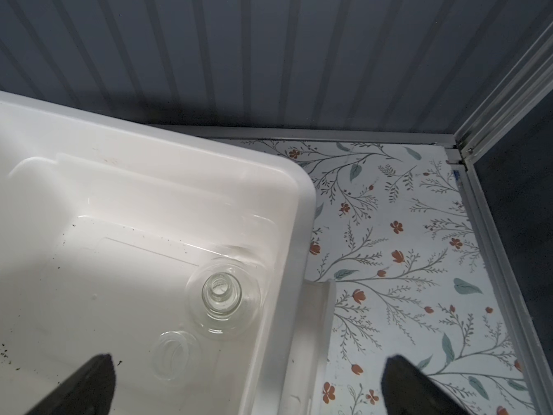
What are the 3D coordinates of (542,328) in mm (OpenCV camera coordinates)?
(329, 142, 380)

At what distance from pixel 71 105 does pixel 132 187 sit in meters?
0.271

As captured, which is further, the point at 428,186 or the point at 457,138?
the point at 457,138

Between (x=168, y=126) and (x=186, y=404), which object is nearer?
(x=186, y=404)

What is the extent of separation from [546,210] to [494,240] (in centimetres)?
7.5

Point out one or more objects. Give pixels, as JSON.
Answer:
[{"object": "clear flask", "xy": [223, 296]}, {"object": "clear beaker", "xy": [174, 352]}]

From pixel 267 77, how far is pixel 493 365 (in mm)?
423

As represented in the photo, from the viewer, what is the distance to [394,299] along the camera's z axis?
34.5cm

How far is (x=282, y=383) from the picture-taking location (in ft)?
0.479

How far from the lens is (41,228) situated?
1.031ft

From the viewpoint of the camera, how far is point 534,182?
40.2 centimetres

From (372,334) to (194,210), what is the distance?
240 millimetres

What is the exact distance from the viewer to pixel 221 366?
294 millimetres

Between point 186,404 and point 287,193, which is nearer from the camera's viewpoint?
point 287,193

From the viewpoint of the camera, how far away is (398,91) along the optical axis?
429 mm

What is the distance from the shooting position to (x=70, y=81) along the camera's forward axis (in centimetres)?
39.9

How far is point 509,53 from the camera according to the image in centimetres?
38.9

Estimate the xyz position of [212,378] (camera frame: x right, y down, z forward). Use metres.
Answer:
(-0.069, 0.170, 0.288)
